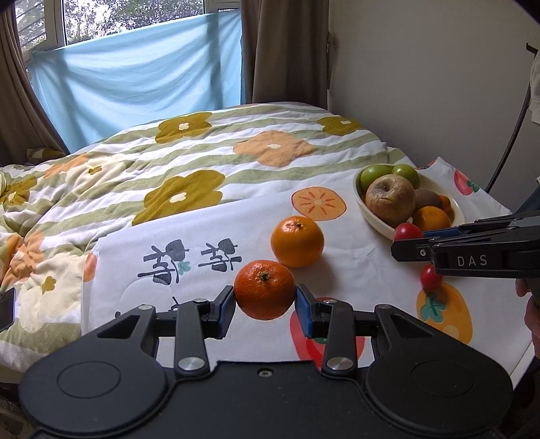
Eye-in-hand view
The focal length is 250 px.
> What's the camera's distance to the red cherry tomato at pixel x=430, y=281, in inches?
9.9 in
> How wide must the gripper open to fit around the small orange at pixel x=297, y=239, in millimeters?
59 mm
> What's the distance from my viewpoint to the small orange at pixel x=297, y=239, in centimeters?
26.7 cm
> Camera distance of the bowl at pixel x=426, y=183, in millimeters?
386 mm
